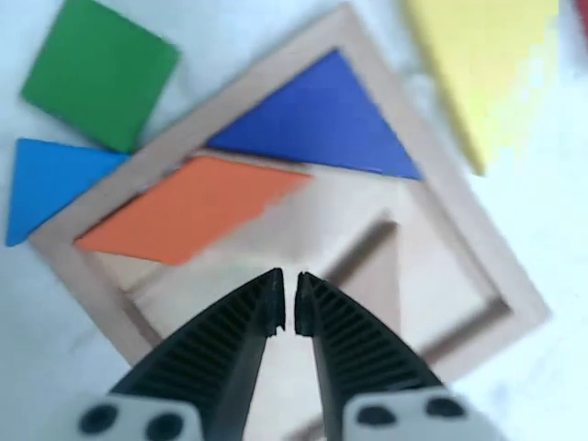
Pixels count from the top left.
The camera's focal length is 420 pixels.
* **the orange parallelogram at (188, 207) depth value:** 128 mm.
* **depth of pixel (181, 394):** 80 mm.
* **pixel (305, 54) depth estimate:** 123 mm.
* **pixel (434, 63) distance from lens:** 127 mm.
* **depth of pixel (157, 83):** 127 mm.
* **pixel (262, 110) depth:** 124 mm.
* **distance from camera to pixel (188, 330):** 97 mm.
